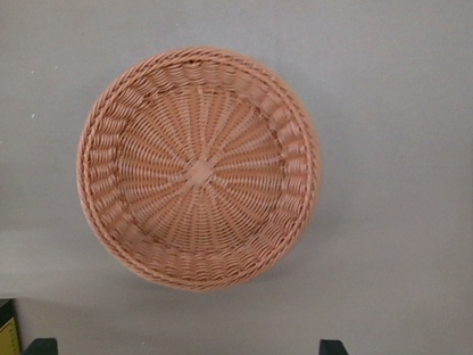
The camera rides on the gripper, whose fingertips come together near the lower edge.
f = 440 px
sideways move to the basket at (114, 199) (mm; count right as positive): -128
fingertips to the basket along approach axis (mm): 411
